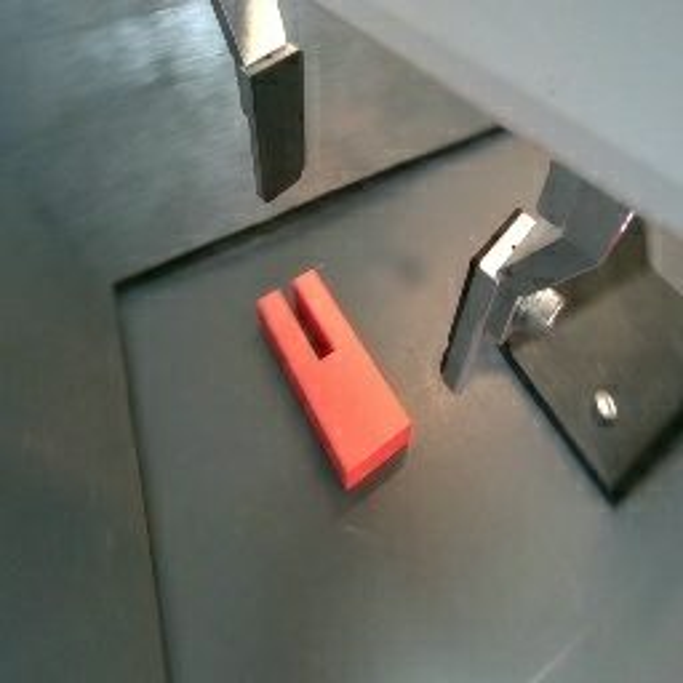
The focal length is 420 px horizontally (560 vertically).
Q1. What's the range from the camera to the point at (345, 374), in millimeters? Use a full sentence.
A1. Looking through the camera, the point at (345, 374) is about 225 millimeters away.

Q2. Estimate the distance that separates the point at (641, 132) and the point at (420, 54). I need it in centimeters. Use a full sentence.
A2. Taking depth into account, the point at (641, 132) and the point at (420, 54) are 3.8 centimeters apart.

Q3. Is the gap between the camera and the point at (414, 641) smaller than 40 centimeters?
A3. yes

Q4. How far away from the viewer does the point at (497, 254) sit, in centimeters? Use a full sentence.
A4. The depth of the point at (497, 254) is 10.1 centimeters.

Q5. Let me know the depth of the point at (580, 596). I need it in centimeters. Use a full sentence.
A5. Along the camera's viewing axis, the point at (580, 596) is 18.4 centimeters out.

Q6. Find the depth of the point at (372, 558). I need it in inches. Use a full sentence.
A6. The distance from the camera to the point at (372, 558) is 7.6 inches.

